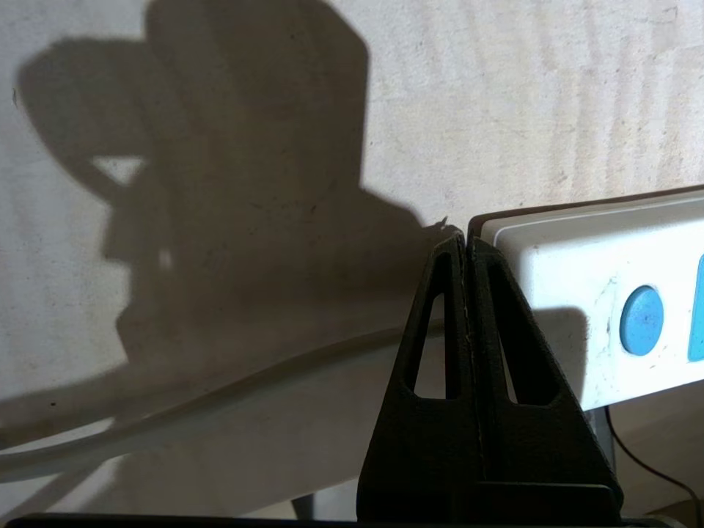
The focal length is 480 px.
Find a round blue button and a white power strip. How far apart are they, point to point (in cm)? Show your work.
Round blue button: pixel (642, 317), depth ≈ 14.1 cm
White power strip: pixel (700, 284), depth ≈ 14.6 cm
Offset in the image plane ≈ 2.2 cm
Depth offset = 14.6 - 14.1 = 0.5 cm
Total distance = √(offset in the image plane² + depth offset²) = √(2.2² + 0.5²) = 2.3 cm
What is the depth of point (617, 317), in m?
0.141
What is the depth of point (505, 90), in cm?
14.1
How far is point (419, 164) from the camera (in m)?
0.142
